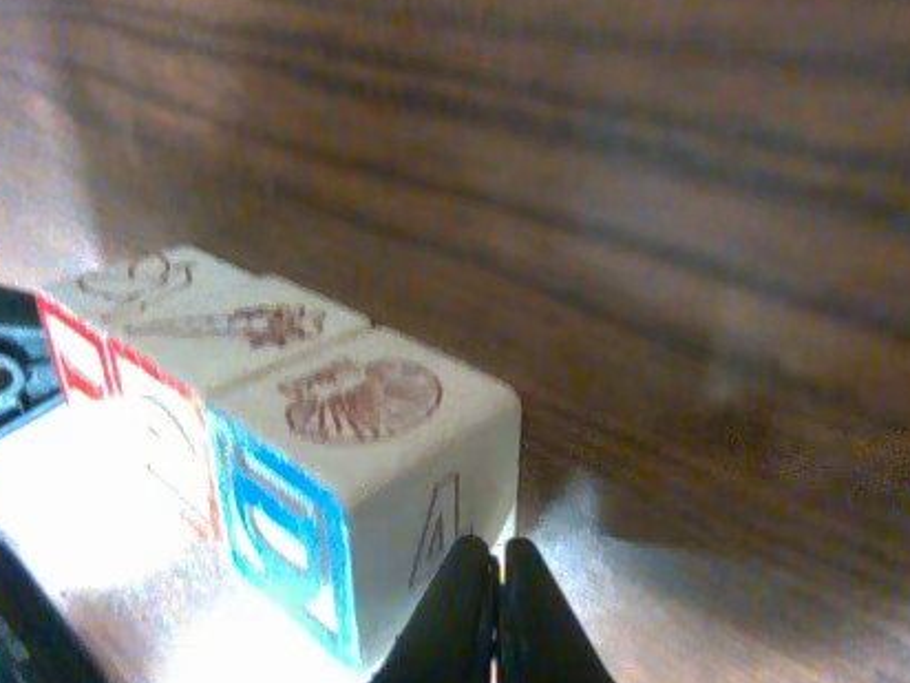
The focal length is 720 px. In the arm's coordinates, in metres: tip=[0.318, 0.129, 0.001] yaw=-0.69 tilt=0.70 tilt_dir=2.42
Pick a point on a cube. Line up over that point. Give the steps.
Cube: at (367, 436)
Spot straight below the gripper: (542, 526)
Gap right in the image ≈ -0.012 m
Gap up in the image ≈ 0.021 m
Image right, in the arm's axes = (cos(yaw), sin(yaw)) = (cos(-0.69), sin(-0.69)) = (0.771, -0.637)
Image up, in the arm's axes = (-sin(yaw), cos(yaw)) = (0.637, 0.771)
Move = gap right * image right + gap up * image up = -0.012 * (0.771, -0.637) + 0.021 * (0.637, 0.771) = (0.004, 0.024) m
New position = tip + move = (0.318, 0.129) + (0.004, 0.024) = (0.322, 0.153) m
Distance to move = sqrt(0.004^2 + 0.024^2) = 0.024 m
Already lined up (within 0.02 m)? 0.024 >= 0.02, so no
